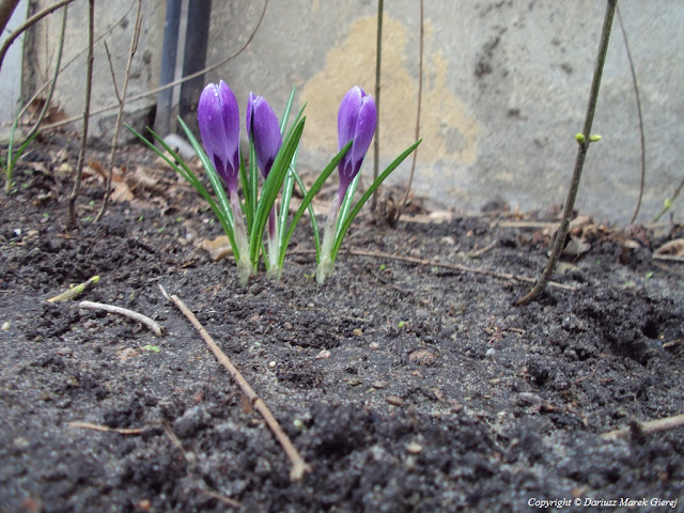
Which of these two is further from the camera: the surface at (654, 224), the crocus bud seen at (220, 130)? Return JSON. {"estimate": "surface at (654, 224)"}
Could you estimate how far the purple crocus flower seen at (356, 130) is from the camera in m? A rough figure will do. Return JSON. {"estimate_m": 0.29}
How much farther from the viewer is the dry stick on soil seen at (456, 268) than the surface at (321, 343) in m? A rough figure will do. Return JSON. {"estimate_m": 0.08}
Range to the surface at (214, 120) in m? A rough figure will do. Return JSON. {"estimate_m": 0.28}
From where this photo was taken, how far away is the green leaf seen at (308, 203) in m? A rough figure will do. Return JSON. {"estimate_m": 0.30}
